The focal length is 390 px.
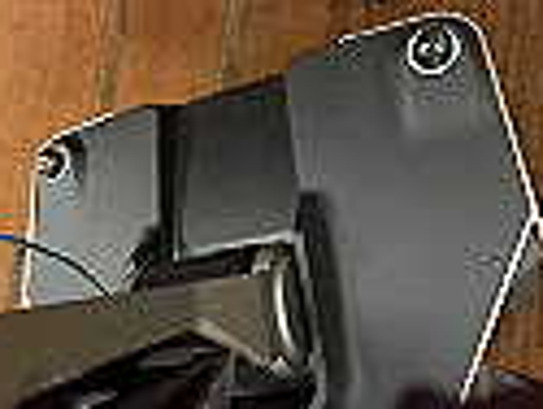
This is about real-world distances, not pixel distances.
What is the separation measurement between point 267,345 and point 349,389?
10.0 cm

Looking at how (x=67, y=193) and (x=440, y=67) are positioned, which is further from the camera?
(x=67, y=193)

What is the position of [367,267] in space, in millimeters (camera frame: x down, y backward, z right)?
(63, -385, 96)

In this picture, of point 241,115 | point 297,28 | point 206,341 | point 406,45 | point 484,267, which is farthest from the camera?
point 297,28

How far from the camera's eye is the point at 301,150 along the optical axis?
443mm

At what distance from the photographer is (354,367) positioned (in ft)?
1.200

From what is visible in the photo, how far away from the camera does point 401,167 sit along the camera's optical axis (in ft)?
1.311

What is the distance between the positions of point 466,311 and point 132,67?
33.51 inches

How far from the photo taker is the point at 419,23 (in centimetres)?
41.4

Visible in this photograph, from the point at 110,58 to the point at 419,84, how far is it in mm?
779

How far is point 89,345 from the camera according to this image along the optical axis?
0.594 feet

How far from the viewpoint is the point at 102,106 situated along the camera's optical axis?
0.935m

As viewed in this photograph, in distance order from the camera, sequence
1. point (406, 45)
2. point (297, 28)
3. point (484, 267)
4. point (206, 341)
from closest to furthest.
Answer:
point (206, 341)
point (484, 267)
point (406, 45)
point (297, 28)

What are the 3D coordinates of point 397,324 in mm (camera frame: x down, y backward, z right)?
(114, -363, 120)

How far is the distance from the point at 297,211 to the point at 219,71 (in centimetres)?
50.3

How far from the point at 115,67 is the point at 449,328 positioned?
88.9 cm

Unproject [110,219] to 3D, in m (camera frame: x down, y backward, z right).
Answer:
(0.020, -0.543, -0.212)

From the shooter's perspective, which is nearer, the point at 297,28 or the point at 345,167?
the point at 345,167

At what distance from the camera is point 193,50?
2.802 feet

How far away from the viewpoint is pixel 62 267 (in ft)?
1.839

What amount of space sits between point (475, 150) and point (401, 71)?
11.5 cm

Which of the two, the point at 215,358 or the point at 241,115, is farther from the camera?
the point at 241,115

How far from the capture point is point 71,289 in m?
0.550
